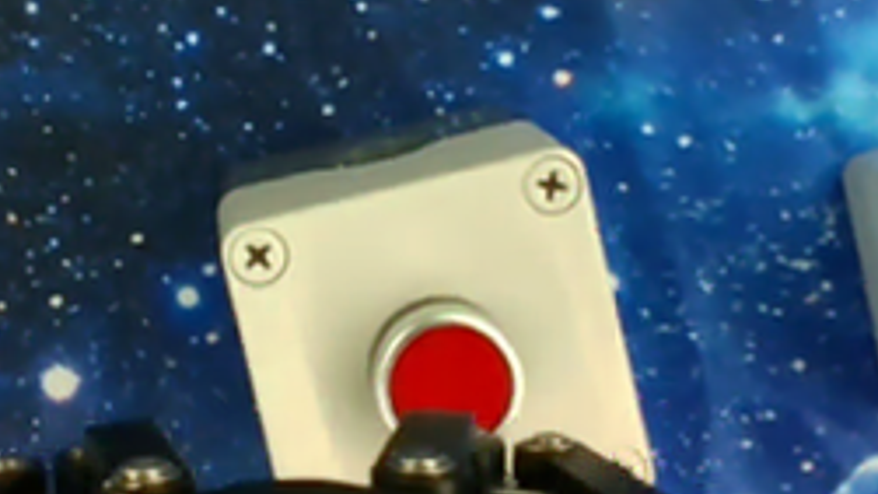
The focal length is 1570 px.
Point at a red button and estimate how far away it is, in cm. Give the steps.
Location: (456, 373)
Endpoints: (394, 365), (515, 384)
Apparent size = sqrt((515 - 394)**2 + (384 - 365)**2) = 122 px
Physical size ~ 2.4 cm
Distance = focal length * physical size / apparent size = 1570 * 2.4 / 122 = 30.9 cm
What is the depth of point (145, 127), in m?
0.392
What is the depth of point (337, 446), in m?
0.316
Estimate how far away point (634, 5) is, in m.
0.396
